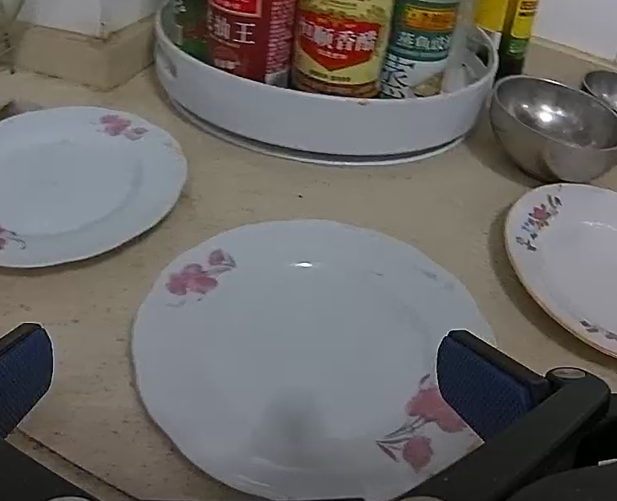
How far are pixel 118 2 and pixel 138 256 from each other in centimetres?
26.6

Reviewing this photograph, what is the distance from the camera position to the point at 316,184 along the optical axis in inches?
16.22

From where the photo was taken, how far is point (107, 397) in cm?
26.4

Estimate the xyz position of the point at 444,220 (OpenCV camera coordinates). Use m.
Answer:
(0.092, -0.020, 0.398)

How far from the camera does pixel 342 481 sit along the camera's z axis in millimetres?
236

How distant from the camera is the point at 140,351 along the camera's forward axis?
0.884 ft

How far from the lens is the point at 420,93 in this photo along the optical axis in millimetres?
433

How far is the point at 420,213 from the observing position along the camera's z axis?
40.2 centimetres

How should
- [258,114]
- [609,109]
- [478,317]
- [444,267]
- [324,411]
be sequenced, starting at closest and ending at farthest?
1. [324,411]
2. [478,317]
3. [444,267]
4. [258,114]
5. [609,109]

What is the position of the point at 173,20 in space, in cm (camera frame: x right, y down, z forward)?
(-11.2, -19.4, 47.1)

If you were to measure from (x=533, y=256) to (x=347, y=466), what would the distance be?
0.626 feet

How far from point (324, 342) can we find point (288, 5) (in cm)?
22.4

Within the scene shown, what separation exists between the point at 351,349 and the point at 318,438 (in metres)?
0.056

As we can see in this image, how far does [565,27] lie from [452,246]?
1.187 feet

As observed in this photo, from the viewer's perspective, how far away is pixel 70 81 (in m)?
0.496

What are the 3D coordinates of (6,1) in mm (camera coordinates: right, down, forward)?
(-263, -217, 445)

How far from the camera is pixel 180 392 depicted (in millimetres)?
260

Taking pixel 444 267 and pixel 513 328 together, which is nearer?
pixel 513 328

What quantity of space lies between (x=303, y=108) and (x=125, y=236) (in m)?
0.150

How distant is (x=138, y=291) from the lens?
318 millimetres

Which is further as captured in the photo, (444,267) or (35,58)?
(35,58)

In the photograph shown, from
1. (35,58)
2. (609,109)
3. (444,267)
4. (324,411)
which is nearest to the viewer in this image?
(324,411)

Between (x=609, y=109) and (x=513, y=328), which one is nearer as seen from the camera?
(x=513, y=328)
